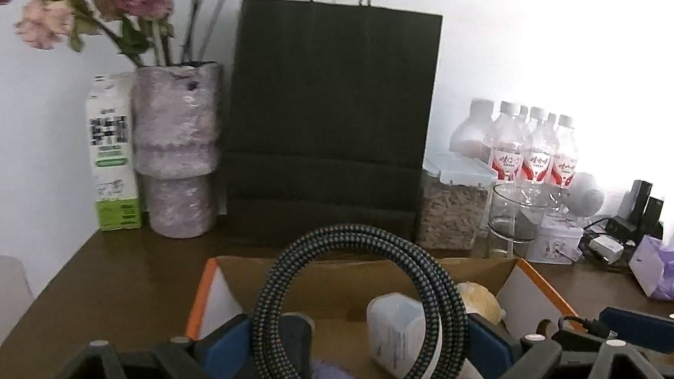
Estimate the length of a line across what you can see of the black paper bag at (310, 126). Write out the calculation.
Real span ≈ 25.5 cm
Edges: (225, 116), (426, 140)
Apparent span = √((426 - 225)² + (140 - 116)²) = 202 px
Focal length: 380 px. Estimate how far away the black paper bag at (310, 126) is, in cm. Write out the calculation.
Depth = focal length × real span / apparent span = 380 × 25.5 / 202 = 48.0 cm
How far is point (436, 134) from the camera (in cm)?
59.0
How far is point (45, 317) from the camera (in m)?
0.300
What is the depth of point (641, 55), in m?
0.537
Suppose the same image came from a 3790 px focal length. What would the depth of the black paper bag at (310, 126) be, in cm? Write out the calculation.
Depth = focal length × real span / apparent span = 3790 × 25.5 / 202 = 478.4 cm
